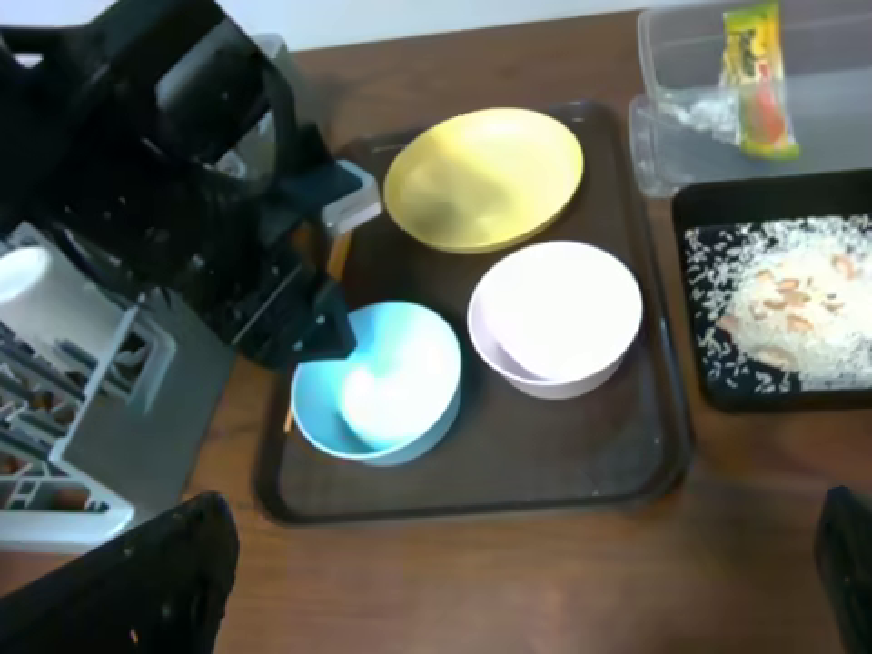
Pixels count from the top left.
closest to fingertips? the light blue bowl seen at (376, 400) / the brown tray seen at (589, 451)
The brown tray
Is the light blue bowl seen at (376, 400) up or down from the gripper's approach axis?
Down
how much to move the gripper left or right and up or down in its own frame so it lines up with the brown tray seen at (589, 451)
Right: 4.9 cm, down: 17.1 cm
